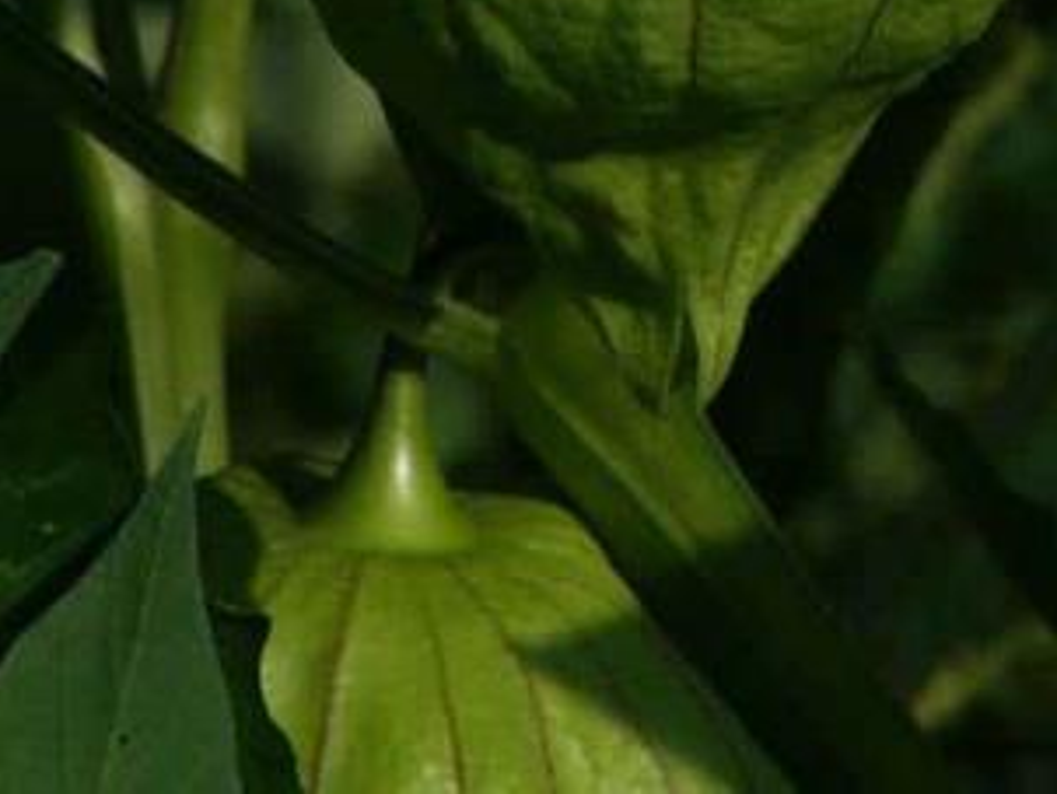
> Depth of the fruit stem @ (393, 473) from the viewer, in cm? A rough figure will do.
42cm from the camera.
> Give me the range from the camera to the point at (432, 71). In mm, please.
It's roughly 377mm from the lens.
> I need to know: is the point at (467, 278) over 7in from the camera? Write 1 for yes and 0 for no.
1
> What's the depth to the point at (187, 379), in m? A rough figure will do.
About 0.44m from the camera.
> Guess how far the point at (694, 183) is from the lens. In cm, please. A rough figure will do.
The depth is 38cm.
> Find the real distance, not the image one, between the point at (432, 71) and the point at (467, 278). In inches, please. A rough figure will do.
I get 2in.
